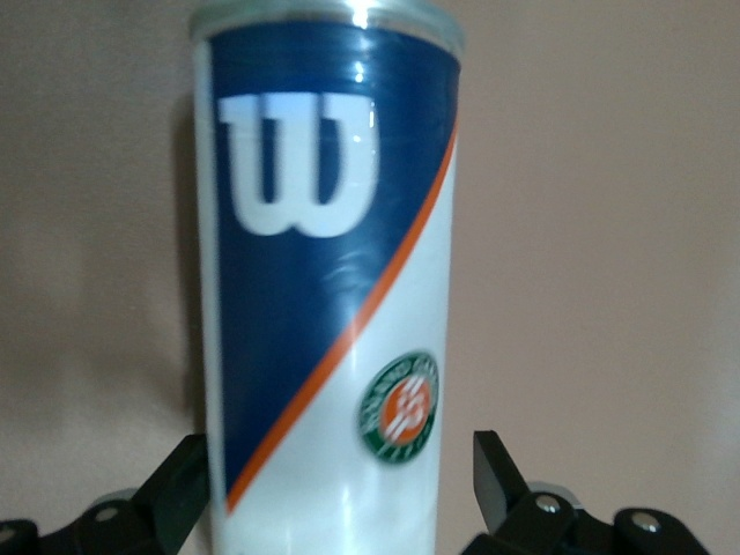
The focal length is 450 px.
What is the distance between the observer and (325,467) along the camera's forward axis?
0.380 feet

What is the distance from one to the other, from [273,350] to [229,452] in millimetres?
34

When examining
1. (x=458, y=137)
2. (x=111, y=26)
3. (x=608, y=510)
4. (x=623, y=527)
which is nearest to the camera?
(x=623, y=527)

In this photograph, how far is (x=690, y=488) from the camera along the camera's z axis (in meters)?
0.305

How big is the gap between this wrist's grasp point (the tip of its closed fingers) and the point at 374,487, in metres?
0.045

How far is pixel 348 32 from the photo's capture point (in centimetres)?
10.0

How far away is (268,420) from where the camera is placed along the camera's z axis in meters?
0.115

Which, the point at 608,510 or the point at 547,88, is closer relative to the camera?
the point at 547,88

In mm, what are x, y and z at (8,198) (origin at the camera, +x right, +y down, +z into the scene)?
(-110, -24, 133)

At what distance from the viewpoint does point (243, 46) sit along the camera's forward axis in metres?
0.103

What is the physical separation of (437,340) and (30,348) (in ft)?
0.420

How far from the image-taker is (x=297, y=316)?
0.110 meters

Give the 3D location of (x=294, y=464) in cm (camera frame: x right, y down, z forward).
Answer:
(-2.0, 4.8, 11.5)

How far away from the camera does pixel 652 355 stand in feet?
0.881

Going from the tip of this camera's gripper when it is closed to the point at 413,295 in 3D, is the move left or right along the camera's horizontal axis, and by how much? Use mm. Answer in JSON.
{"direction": "right", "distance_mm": 22}

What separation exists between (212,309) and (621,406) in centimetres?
24.7

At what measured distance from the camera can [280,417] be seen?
114 mm

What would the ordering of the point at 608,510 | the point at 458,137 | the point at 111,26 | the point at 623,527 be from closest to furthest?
the point at 623,527 < the point at 111,26 < the point at 458,137 < the point at 608,510

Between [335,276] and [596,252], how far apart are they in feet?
0.596

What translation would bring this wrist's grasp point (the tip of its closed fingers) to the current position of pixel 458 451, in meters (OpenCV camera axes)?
(0.053, 0.024, 0.054)

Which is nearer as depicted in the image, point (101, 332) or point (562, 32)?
point (101, 332)

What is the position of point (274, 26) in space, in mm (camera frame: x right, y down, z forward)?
(-22, -57, 100)

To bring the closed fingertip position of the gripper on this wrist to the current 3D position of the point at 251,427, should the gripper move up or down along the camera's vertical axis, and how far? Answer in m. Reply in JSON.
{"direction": "up", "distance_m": 0.021}

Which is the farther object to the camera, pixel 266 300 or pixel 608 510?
pixel 608 510

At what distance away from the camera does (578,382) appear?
0.245 meters

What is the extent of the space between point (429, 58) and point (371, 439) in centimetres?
9.9

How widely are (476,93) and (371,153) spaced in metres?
0.112
